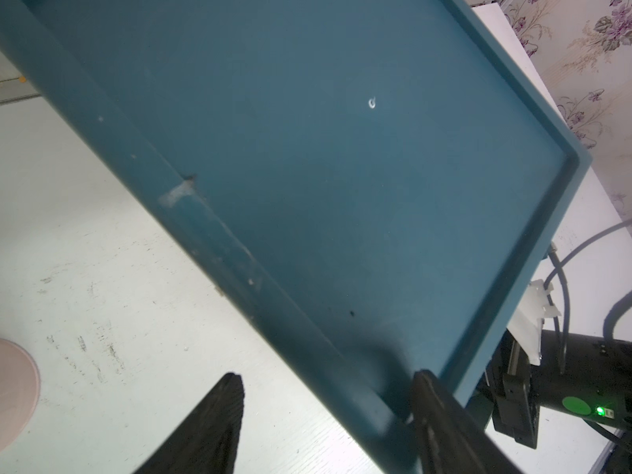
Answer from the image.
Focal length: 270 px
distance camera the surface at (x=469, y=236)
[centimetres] 11.8 cm from the camera.
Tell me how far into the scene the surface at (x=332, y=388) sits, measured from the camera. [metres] Estimated at 0.083 m.
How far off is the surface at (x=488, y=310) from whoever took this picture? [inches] It's about 4.3 in away.
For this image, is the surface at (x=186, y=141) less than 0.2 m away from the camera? yes
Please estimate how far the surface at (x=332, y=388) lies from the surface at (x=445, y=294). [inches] About 2.3 in, straight-line.
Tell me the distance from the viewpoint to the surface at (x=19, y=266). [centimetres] Close to 26.0 cm.
